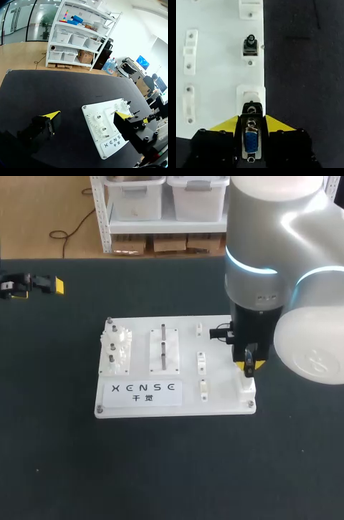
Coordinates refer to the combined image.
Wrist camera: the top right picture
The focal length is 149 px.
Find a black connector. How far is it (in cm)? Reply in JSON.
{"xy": [250, 47], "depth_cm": 16.2}
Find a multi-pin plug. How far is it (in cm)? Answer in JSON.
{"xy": [250, 143], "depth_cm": 8.7}
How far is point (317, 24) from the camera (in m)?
0.20
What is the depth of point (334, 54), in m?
0.20
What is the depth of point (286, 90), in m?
0.19
